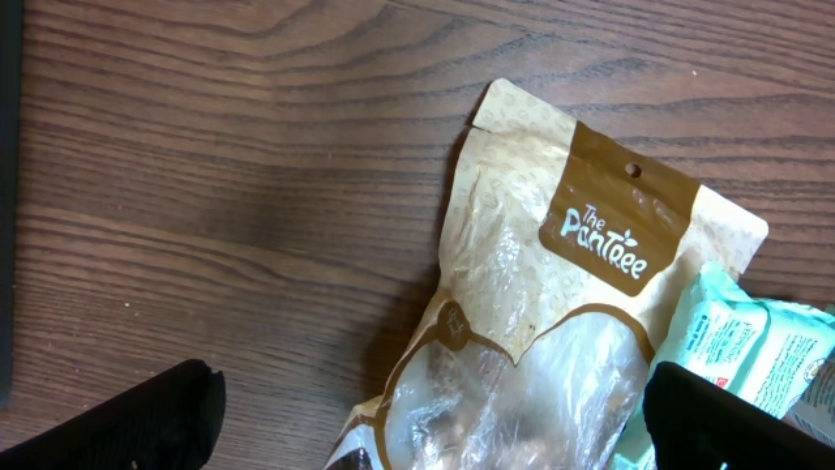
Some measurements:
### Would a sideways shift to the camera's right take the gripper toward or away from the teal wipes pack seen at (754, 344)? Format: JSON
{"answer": "toward"}

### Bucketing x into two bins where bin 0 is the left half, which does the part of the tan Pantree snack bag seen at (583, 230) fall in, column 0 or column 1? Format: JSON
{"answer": "column 1"}

